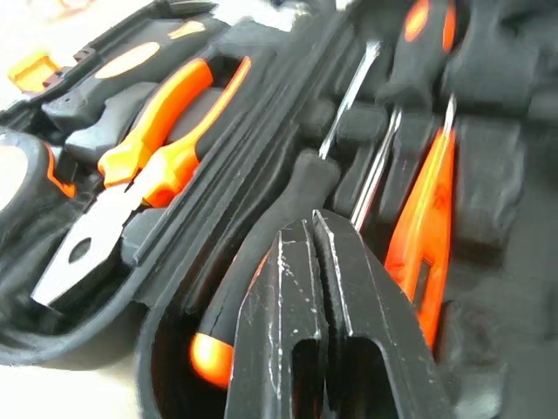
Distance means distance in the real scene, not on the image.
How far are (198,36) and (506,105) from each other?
0.163 metres

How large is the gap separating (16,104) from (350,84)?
0.169 m

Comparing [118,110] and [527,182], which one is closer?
[527,182]

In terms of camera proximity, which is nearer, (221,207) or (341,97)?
(221,207)

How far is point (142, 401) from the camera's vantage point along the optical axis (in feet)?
0.274

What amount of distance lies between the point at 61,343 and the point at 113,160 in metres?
0.074

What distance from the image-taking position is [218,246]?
0.365 ft

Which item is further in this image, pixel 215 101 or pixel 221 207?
pixel 215 101

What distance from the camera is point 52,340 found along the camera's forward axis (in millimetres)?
97

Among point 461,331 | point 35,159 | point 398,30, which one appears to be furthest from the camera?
point 398,30

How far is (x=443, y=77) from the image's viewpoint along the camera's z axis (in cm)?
15.1

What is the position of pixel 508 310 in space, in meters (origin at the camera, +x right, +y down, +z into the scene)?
(0.066, 0.029, 0.099)

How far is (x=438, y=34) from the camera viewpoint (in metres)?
0.165

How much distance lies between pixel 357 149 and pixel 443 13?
0.100 m

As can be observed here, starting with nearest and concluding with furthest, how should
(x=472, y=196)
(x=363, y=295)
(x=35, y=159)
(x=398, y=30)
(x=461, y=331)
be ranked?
(x=363, y=295)
(x=461, y=331)
(x=472, y=196)
(x=35, y=159)
(x=398, y=30)

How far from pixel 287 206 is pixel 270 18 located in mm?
150

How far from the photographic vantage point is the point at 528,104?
13.9 cm

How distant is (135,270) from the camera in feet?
0.346

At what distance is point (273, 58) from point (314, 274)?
0.138 m

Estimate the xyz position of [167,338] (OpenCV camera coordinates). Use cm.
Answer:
(-3.1, 3.6, 9.6)

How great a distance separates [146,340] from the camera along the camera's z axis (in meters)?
0.093

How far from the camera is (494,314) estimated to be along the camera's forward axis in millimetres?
97

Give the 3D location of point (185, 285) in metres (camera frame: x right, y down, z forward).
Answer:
(-0.028, 0.022, 0.101)
